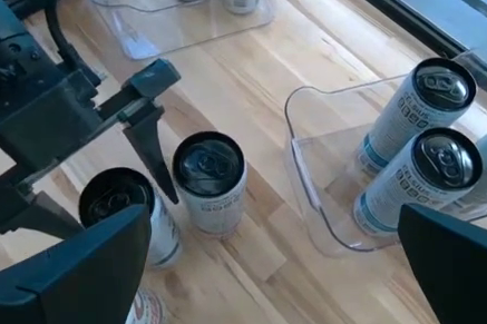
- hand lateral shift for the soda can at pixel (432, 99) (inches; positive means left): -6
- the soda can at pixel (432, 99) forward distance from tips along the tool axis (inches): 8
